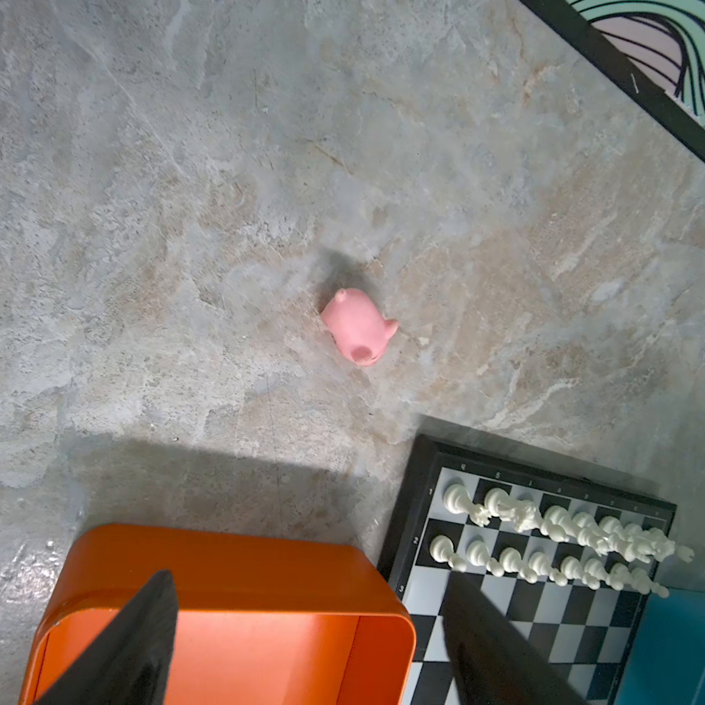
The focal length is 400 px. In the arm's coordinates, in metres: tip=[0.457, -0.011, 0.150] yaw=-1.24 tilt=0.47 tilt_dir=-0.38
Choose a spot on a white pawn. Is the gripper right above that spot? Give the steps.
White pawn: at (443, 554)
Spot straight below the gripper: (226, 429)
Offset right in the image ≈ 0.135 m
Offset up in the image ≈ -0.084 m
Image right, in the arm's axes = (cos(yaw), sin(yaw)) = (cos(-1.24), sin(-1.24)) = (0.325, -0.946)
Image up, in the arm's axes = (-sin(yaw), cos(yaw)) = (0.946, 0.325)
Move = offset right × image right + offset up × image up = 0.135 × (0.325, -0.946) + (-0.084) × (0.946, 0.325) = (-0.036, -0.155) m
Target = tip + move = (0.457, -0.011) + (-0.036, -0.155) = (0.421, -0.166) m
Distance to move = √((-0.036)² + (-0.155)²) = 0.159 m
Lined up (within 0.02 m)? 0.159 ≥ 0.02, so no
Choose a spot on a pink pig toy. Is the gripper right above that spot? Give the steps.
Pink pig toy: at (361, 331)
Spot straight below the gripper: (226, 429)
Offset right in the image ≈ 0.071 m
Offset up in the image ≈ 0.052 m
Image right, in the arm's axes = (cos(yaw), sin(yaw)) = (cos(-1.24), sin(-1.24)) = (0.325, -0.946)
Image up, in the arm's axes = (-sin(yaw), cos(yaw)) = (0.946, 0.325)
Move = offset right × image right + offset up × image up = 0.071 × (0.325, -0.946) + 0.052 × (0.946, 0.325) = (0.072, -0.050) m
Target = tip + move = (0.457, -0.011) + (0.072, -0.050) = (0.529, -0.061) m
Distance to move = √(0.072² + (-0.050)²) = 0.088 m
Lined up (within 0.02 m)? 0.088 ≥ 0.02, so no
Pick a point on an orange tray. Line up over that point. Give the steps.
Orange tray: at (295, 630)
Spot straight below the gripper: (226, 429)
Offset right in the image ≈ 0.041 m
Offset up in the image ≈ -0.127 m
Image right, in the arm's axes = (cos(yaw), sin(yaw)) = (cos(-1.24), sin(-1.24)) = (0.325, -0.946)
Image up, in the arm's axes = (-sin(yaw), cos(yaw)) = (0.946, 0.325)
Move = offset right × image right + offset up × image up = 0.041 × (0.325, -0.946) + (-0.127) × (0.946, 0.325) = (-0.107, -0.080) m
Target = tip + move = (0.457, -0.011) + (-0.107, -0.080) = (0.350, -0.091) m
Distance to move = √((-0.107)² + (-0.080)²) = 0.134 m
Lined up to begin with (within 0.02 m)? 0.134 ≥ 0.02, so no
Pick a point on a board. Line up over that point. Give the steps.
Board: at (577, 623)
Spot straight below the gripper: (226, 429)
Offset right in the image ≈ 0.282 m
Offset up in the image ≈ -0.177 m
Image right, in the arm's axes = (cos(yaw), sin(yaw)) = (cos(-1.24), sin(-1.24)) = (0.325, -0.946)
Image up, in the arm's axes = (-sin(yaw), cos(yaw)) = (0.946, 0.325)
Move = offset right × image right + offset up × image up = 0.282 × (0.325, -0.946) + (-0.177) × (0.946, 0.325) = (-0.076, -0.324) m
Target = tip + move = (0.457, -0.011) + (-0.076, -0.324) = (0.381, -0.335) m
Distance to move = √((-0.076)² + (-0.324)²) = 0.333 m
Lined up to begin with (within 0.02 m)? 0.333 ≥ 0.02, so no
